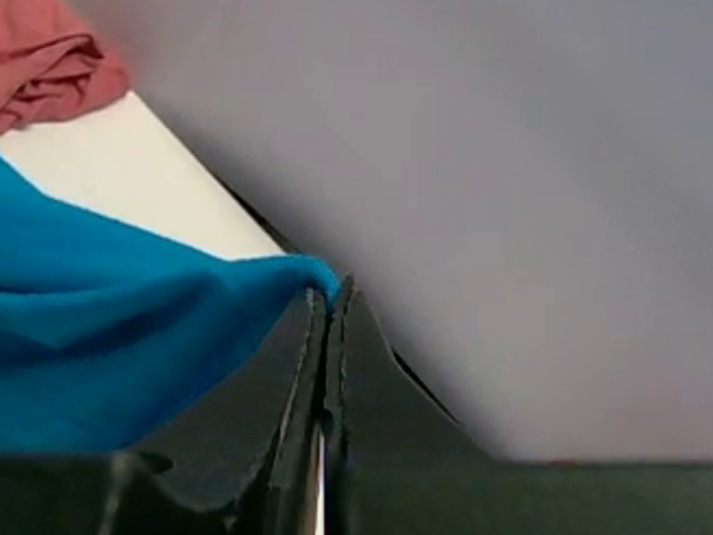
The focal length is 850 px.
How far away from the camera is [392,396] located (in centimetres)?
9.4

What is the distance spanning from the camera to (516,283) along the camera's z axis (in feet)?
2.58

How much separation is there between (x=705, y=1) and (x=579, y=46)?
101 millimetres

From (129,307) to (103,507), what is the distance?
138mm

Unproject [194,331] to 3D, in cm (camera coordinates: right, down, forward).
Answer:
(-3.1, 1.2, 16.5)

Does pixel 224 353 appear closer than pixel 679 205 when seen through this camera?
Yes

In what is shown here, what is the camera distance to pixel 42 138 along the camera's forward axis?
0.83 meters

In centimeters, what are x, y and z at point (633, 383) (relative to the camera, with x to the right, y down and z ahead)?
(24.3, 10.1, 75.0)

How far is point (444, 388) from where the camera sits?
0.89m

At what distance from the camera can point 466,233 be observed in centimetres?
79.9

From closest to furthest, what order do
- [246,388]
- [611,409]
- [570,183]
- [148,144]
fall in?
[246,388], [570,183], [611,409], [148,144]

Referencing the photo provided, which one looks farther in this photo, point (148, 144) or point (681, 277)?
point (148, 144)

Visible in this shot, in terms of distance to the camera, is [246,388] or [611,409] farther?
[611,409]

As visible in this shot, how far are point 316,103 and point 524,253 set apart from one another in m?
0.25

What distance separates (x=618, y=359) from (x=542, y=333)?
0.239 feet

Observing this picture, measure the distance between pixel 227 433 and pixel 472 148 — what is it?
69.6cm

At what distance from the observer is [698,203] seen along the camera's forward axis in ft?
2.16

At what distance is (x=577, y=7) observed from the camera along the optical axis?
0.66 m

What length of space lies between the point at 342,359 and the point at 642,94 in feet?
1.99

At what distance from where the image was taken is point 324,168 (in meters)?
0.86

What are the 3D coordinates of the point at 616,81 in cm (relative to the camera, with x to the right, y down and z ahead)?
(20.5, -14.7, 66.0)

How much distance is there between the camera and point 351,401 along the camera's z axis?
9.3 cm

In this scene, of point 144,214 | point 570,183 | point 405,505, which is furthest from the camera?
point 144,214
